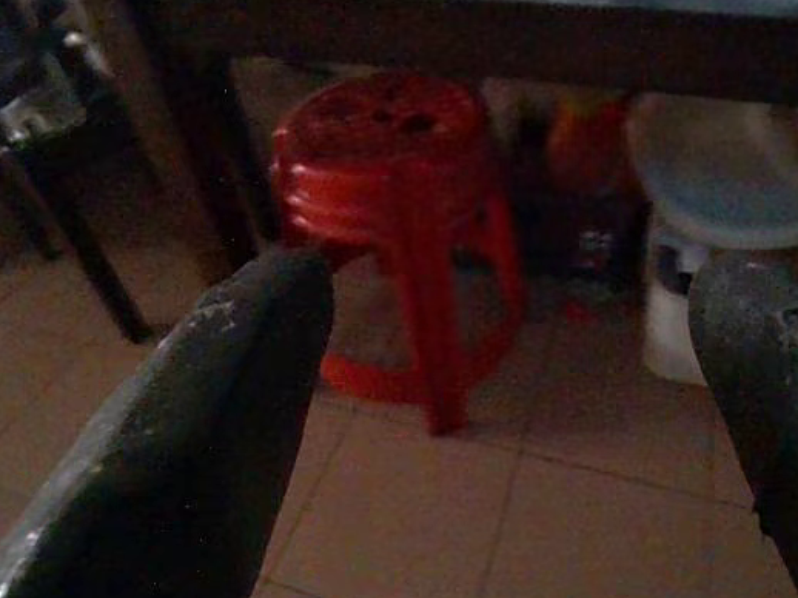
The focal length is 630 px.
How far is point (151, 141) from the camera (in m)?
0.728
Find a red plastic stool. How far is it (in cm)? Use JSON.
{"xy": [399, 210], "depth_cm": 73.8}
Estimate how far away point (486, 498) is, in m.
0.919
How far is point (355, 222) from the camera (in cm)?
75.5
